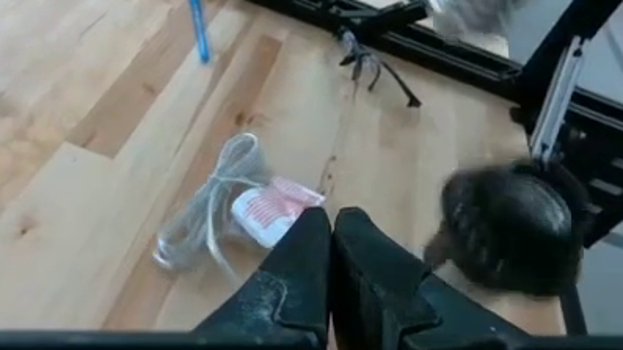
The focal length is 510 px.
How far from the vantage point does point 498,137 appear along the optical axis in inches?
24.09

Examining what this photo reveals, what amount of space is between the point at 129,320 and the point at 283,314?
11.81 inches

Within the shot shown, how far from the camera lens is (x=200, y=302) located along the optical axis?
13.93 inches

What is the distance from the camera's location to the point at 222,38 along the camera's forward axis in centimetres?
57.3

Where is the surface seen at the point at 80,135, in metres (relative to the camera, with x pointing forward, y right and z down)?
(0.417, -0.195, -0.033)

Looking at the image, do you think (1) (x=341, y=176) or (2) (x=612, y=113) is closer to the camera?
(1) (x=341, y=176)

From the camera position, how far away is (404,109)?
0.589 meters

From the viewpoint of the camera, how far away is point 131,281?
347 millimetres

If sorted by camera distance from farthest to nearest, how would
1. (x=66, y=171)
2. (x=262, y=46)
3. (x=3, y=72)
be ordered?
(x=262, y=46) → (x=3, y=72) → (x=66, y=171)

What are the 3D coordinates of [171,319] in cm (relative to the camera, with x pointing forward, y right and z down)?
(33.9, -9.3, 9.6)

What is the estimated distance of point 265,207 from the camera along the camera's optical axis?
39.6cm

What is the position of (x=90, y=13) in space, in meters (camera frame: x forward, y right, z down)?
(0.529, -0.241, -0.175)

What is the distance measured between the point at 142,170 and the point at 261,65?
207 millimetres

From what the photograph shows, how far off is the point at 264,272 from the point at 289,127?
435 millimetres

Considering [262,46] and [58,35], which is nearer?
[58,35]

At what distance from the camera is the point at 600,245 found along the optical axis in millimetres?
1823

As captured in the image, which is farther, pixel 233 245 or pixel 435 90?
pixel 435 90

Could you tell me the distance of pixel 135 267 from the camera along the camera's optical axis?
1.166 ft

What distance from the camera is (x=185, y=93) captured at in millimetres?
492

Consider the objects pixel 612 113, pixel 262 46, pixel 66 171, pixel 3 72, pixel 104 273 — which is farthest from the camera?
pixel 612 113

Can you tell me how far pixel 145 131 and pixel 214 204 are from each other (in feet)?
0.351

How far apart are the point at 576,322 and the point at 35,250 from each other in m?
0.436

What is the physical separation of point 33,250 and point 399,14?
48.4 cm
